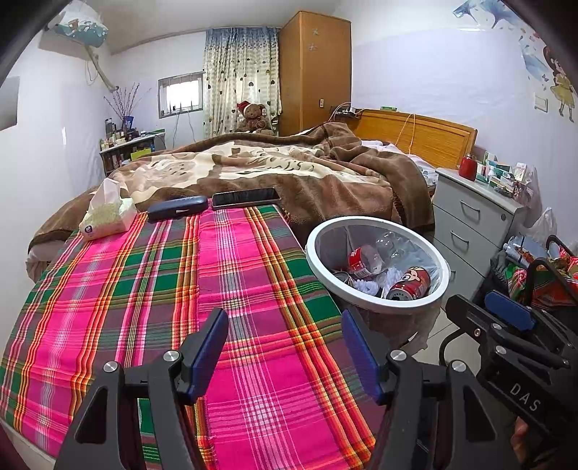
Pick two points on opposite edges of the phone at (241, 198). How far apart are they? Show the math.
Real size ≈ 15.5 cm
Endpoints: (212, 202), (278, 195)
Apparent size = √((278 - 212)² + (202 - 195)²) = 66 px
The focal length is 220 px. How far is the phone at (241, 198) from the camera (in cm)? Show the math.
Distance from the camera = focal length × real size / apparent size = 220 × 15.5 / 66 = 51.7 cm
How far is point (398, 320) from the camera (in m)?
0.247
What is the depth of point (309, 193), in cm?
73.1
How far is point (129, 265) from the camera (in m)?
0.307
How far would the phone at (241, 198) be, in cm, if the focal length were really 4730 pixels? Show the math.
Distance from the camera = focal length × real size / apparent size = 4730 × 15.5 / 66 = 1110.8 cm
